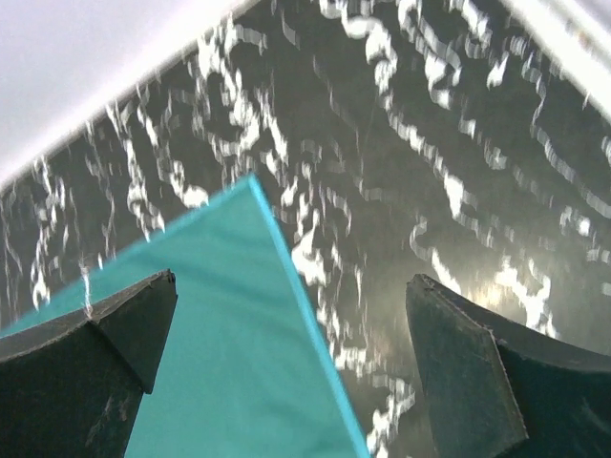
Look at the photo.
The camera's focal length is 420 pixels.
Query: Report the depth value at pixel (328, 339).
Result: 0.314 m
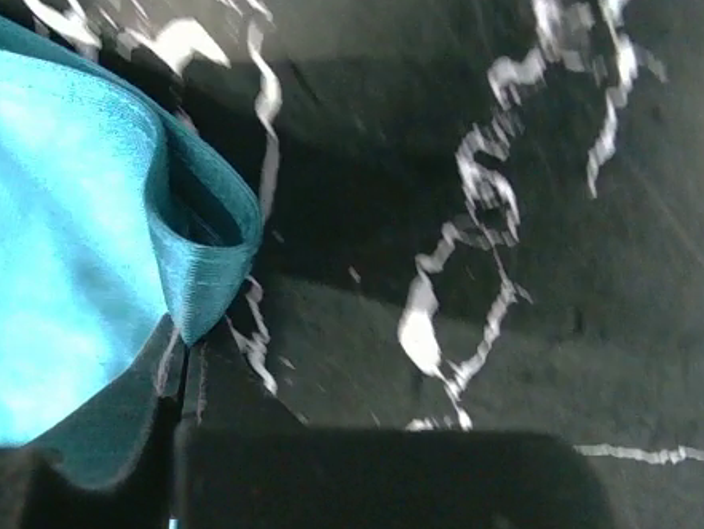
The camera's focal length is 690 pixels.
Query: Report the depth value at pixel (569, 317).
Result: 0.140 m
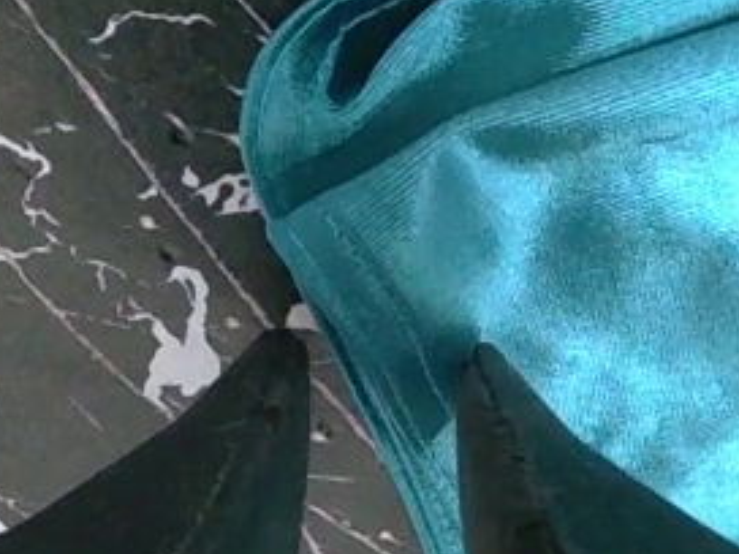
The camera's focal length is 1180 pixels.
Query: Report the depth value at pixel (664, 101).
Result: 0.136 m
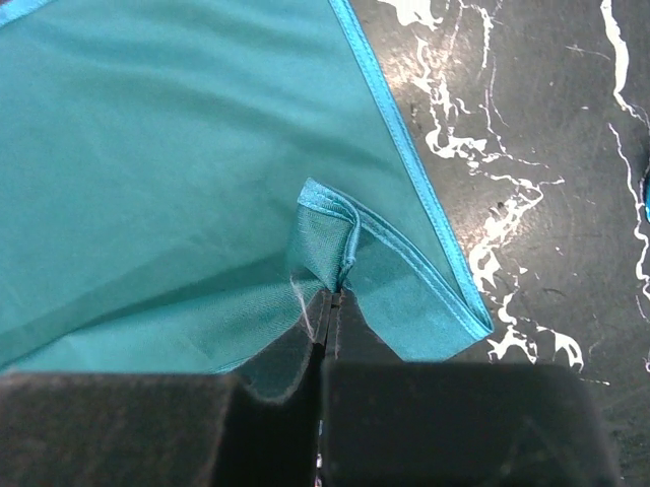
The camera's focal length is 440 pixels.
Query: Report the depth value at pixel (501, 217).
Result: 0.235 m
